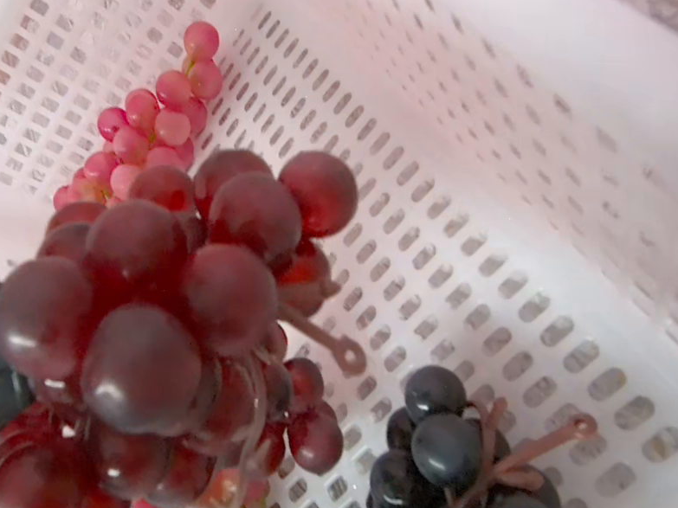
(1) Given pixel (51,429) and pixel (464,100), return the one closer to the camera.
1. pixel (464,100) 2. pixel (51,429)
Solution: 2
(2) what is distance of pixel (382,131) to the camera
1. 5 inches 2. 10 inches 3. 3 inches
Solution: 2
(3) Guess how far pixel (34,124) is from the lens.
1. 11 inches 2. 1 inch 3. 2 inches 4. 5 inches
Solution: 1
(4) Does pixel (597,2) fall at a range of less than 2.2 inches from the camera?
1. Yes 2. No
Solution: 2
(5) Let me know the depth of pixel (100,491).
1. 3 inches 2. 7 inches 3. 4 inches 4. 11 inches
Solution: 3
